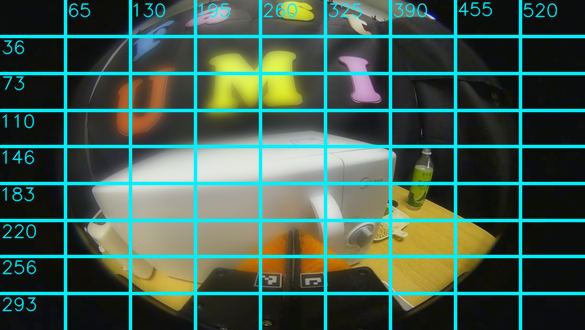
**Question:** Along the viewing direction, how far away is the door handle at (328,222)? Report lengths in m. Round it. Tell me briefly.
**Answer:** 0.12 m or so.

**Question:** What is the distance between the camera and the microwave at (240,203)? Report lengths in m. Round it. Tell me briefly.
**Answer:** 0.11 m.

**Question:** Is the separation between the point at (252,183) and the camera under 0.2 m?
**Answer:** yes

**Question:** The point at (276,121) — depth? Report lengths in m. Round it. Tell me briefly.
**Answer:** The point at (276,121) sits about 0.53 m away.

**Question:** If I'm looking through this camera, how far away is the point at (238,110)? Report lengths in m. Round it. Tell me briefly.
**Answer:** Depth: 0.48 m.

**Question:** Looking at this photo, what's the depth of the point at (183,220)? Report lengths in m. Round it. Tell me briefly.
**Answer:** Around 0.10 m.

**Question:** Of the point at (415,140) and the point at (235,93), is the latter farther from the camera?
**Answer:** no

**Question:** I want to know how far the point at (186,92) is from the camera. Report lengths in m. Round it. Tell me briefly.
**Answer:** About 0.40 m.

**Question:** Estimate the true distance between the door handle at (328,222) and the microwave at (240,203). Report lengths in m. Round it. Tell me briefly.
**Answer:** The distance is about 0.07 m.

